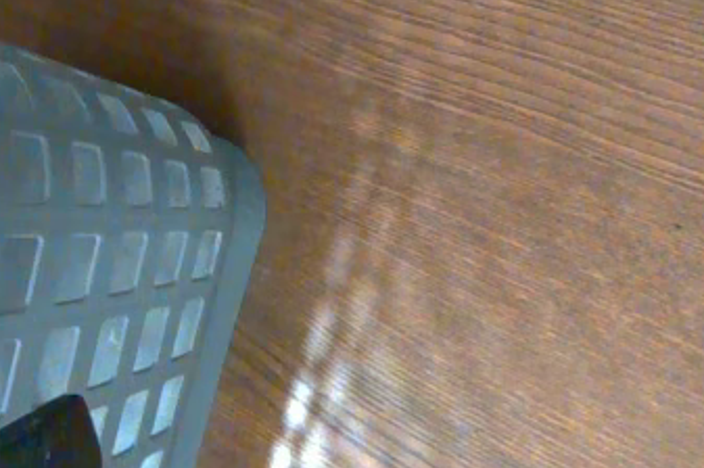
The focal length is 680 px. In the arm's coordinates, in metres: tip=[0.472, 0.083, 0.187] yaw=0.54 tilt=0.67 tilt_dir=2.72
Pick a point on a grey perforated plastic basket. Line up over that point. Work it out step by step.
Grey perforated plastic basket: at (13, 226)
Going straight down, the gripper lands at: (631, 312)
Error right in the picture ≈ -0.154 m
Error up in the picture ≈ 0.028 m
Picture right, in the arm's axes = (cos(yaw), sin(yaw)) = (cos(0.54), sin(0.54)) = (0.858, 0.514)
Picture up, in the arm's axes = (-sin(yaw), cos(yaw)) = (-0.514, 0.858)
Move = error right × picture right + error up × picture up = -0.154 × (0.858, 0.514) + 0.028 × (-0.514, 0.858) = (-0.147, -0.055) m
Target = tip + move = (0.472, 0.083) + (-0.147, -0.055) = (0.325, 0.028) m
Length of the move = √((-0.147)² + (-0.055)²) = 0.157 m
Lined up before the move (within 0.02 m)? 0.157 ≥ 0.02, so no
